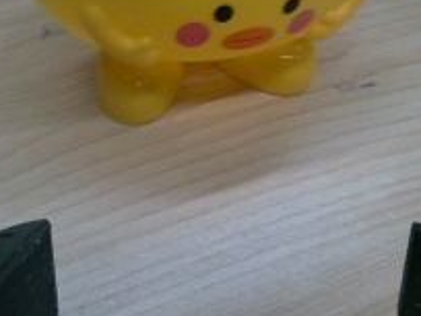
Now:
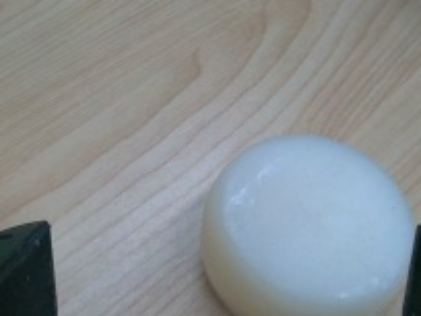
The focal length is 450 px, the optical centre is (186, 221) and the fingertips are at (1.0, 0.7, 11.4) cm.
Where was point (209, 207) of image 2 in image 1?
out of view
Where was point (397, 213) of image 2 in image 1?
out of view
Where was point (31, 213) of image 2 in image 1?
[411, 73]
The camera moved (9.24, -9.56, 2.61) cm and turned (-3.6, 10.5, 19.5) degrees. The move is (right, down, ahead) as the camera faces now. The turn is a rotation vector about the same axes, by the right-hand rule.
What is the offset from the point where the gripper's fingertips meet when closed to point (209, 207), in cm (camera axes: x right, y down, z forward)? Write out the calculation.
In image 1: out of view, so can't triangulate
Estimated depth ≈ 14.1 cm
Right of the camera = (x − centre x) × depth / focal length = (209 − 186) × 14.1 / 450 = 0.7 cm
Down from the camera = (y − centre y) × depth / focal length = (207 − 221) × 14.1 / 450 = -0.4 cm
Offset = (right, down, depth) − fingertips = (0.7, -0.4, 14.1) − (1.0, 0.7, 11.4) = (-0.3, -1.1, 2.7) cm
Between the fingers? no
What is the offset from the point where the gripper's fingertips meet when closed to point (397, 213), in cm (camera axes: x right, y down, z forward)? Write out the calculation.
In image 1: out of view, so can't triangulate
Estimated depth ≈ 13.6 cm
Right of the camera = (x − centre x) × depth / focal length = (397 − 186) × 13.6 / 450 = 6.4 cm
Down from the camera = (y − centre y) × depth / focal length = (213 − 221) × 13.6 / 450 = -0.2 cm
Offset = (right, down, depth) − fingertips = (6.4, -0.2, 13.6) − (1.0, 0.7, 11.4) = (5.4, -0.9, 2.2) cm
Between the fingers? no
